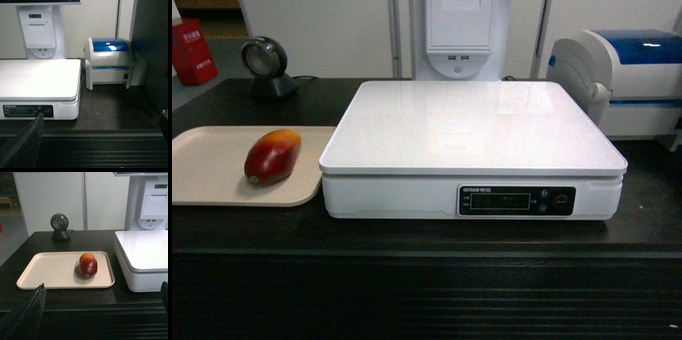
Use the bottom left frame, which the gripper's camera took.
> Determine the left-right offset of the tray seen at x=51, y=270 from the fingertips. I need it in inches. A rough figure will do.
Probably 6 in to the left.
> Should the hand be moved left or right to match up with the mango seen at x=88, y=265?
Going by the photo, left.
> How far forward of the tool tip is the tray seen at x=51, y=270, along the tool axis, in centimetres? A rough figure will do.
Around 34 cm to go.
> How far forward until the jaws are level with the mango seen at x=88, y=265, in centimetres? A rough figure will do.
Looks like 29 cm.
